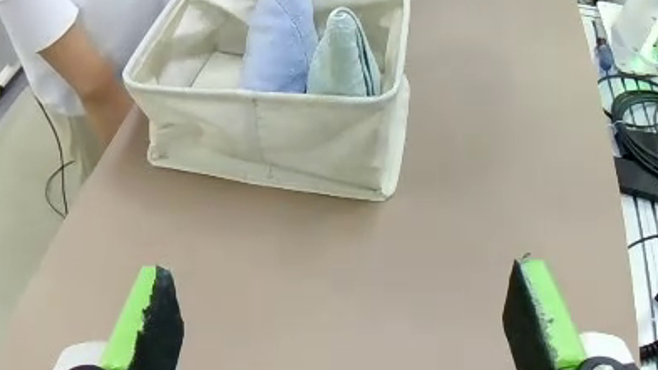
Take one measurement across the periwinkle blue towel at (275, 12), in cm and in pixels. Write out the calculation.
True size ~ 6.7 cm
Edge pixels: (253, 9), (314, 19)
Size in the image = sqrt((314 - 253)**2 + (19 - 9)**2) = 62 px
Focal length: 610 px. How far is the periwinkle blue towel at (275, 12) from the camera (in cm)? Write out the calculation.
Depth = focal length * true size / size in the image = 610 * 6.7 / 62 = 65.9 cm
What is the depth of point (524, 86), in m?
0.780
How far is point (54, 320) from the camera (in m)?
0.513
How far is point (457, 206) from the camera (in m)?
0.630
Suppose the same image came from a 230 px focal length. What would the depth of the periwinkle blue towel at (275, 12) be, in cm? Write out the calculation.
Depth = focal length * true size / size in the image = 230 * 6.7 / 62 = 24.9 cm
